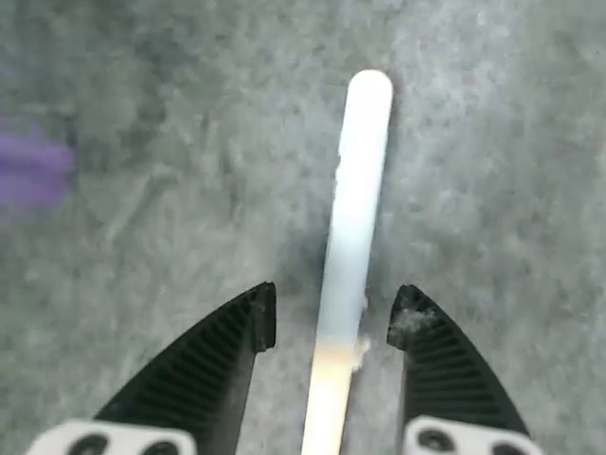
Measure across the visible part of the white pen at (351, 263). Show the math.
Real span: about 1.3 cm
Opposite edges: (325, 260), (368, 266)
Apparent span = sqrt((368 - 325)^2 + (266 - 260)^2) = 43 px
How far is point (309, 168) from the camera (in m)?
0.123
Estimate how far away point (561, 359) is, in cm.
14.0
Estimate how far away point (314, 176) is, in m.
0.123
